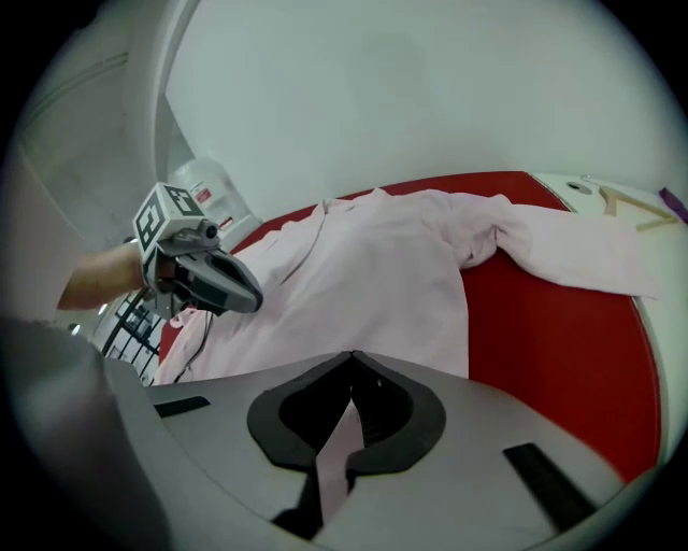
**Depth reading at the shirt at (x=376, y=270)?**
19.0cm

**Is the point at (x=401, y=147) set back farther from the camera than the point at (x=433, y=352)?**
yep

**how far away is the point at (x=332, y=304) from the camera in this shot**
18.1cm

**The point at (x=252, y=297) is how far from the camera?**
16.4cm

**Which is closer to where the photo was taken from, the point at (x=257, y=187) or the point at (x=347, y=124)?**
the point at (x=347, y=124)

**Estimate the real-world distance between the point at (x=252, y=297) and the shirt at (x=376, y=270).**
14.7cm

